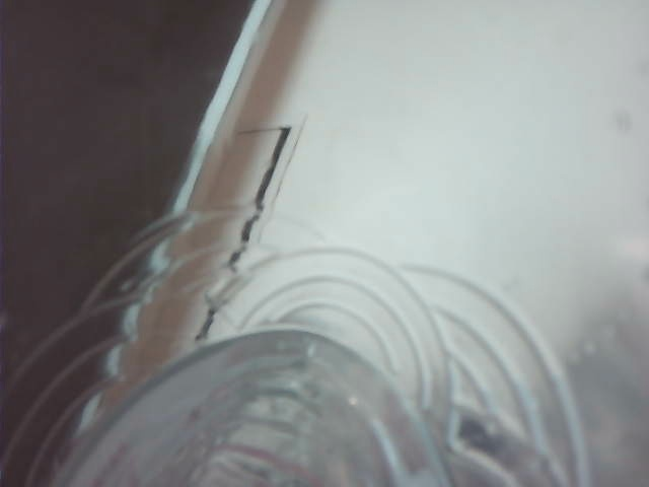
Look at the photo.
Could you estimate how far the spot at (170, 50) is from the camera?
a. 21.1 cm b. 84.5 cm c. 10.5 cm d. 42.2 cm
d
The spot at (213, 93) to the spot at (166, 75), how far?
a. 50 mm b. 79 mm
a
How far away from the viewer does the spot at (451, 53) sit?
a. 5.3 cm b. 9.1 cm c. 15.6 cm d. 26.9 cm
d
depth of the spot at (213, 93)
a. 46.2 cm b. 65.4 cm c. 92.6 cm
a
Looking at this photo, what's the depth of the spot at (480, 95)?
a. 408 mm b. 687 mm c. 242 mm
c
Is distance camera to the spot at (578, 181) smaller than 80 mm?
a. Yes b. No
b
